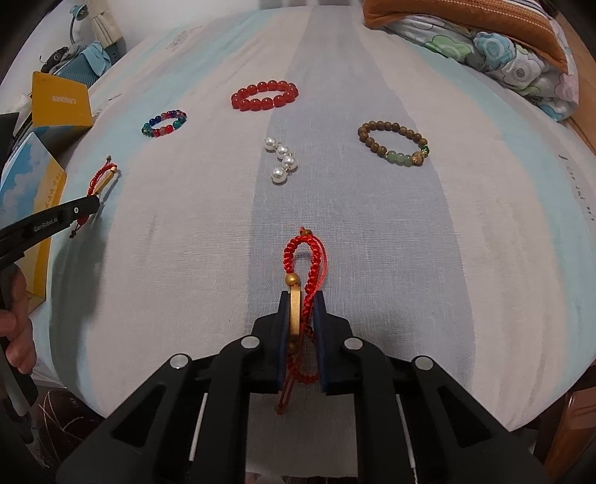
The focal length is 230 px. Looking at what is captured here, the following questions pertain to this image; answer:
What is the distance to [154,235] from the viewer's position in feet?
0.51

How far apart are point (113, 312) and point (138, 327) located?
33 millimetres

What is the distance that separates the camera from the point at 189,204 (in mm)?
165

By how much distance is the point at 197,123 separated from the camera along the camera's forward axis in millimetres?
217

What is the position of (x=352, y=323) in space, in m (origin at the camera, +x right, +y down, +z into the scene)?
(0.028, 0.046, 0.125)

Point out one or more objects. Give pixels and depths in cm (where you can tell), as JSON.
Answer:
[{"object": "bedsheet", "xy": [466, 231], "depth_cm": 14.7}, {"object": "red bead bracelet", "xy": [265, 94]}]

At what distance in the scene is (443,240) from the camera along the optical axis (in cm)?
14.5

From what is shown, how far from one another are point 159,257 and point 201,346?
0.07 meters

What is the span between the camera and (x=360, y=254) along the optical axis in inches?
5.62

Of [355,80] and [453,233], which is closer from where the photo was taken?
[453,233]

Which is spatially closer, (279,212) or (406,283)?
(406,283)

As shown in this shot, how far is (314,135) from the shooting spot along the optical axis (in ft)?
0.64

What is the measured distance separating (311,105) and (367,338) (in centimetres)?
23.1

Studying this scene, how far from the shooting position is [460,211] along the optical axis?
15.4cm

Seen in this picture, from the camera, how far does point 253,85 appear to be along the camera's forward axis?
239 millimetres

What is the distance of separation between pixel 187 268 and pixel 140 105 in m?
0.37

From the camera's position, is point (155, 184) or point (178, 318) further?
point (155, 184)

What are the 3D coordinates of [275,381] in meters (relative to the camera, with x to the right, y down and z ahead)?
(-0.009, 0.042, 0.060)
